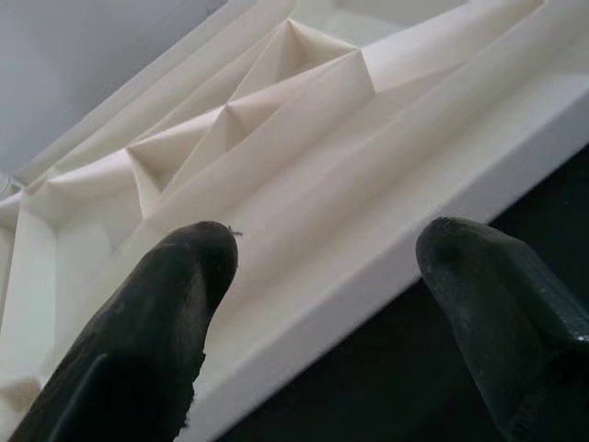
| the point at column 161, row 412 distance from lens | 6.2 centimetres |
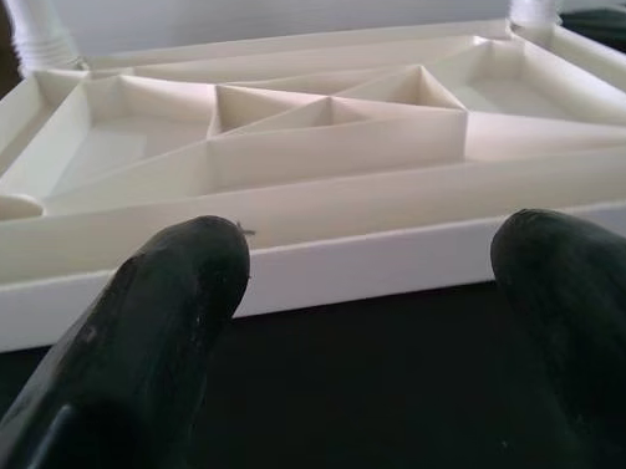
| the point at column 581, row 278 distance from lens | 7.0 centimetres |
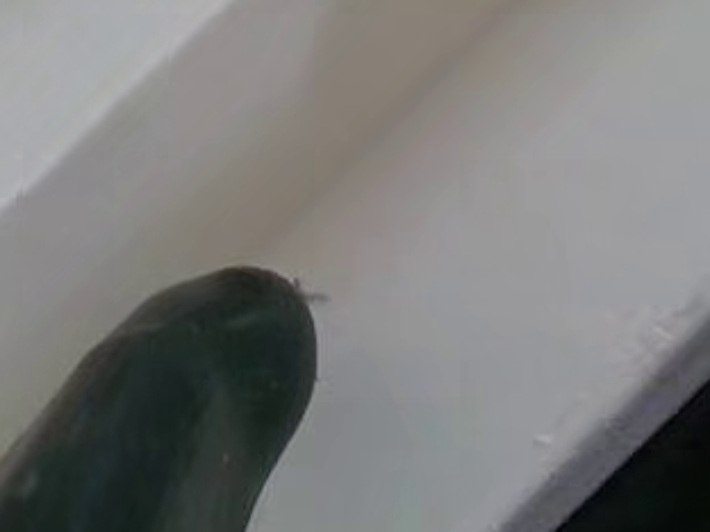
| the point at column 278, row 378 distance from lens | 9.3 centimetres |
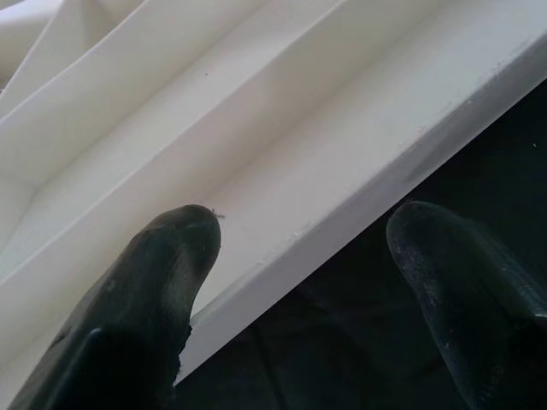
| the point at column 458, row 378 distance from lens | 7.4 centimetres |
